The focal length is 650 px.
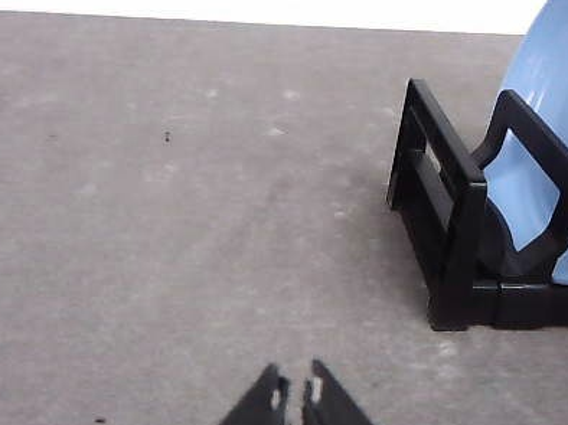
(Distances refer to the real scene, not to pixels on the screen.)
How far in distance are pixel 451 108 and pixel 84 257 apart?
335mm

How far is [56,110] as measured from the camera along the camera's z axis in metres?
0.49

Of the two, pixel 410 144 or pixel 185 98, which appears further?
pixel 185 98

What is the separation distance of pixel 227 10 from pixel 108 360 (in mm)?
507

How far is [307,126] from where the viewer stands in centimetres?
49.9

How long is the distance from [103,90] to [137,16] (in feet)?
0.67

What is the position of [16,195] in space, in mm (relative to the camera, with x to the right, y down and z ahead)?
(-157, -10, 389)

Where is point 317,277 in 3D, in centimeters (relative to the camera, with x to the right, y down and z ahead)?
(1.8, 3.4, 33.9)

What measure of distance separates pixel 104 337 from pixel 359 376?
0.11 m

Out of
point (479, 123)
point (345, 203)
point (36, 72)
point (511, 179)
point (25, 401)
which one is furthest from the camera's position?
point (36, 72)

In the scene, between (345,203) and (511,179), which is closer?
(511,179)

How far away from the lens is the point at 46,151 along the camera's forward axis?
436 mm

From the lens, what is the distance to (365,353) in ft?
0.96

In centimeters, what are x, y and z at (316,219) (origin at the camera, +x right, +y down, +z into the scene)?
(1.9, 0.4, 38.7)

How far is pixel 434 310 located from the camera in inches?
12.15

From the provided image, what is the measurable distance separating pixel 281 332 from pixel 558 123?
0.689ft

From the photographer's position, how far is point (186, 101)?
524mm

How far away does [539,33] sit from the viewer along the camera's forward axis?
0.39 meters

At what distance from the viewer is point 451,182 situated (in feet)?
0.96

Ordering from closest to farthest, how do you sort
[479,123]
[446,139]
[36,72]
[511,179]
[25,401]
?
[25,401] < [446,139] < [511,179] < [479,123] < [36,72]

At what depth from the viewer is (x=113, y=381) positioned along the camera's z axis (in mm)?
270

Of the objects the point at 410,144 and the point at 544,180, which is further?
the point at 410,144

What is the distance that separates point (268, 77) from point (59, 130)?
194 mm
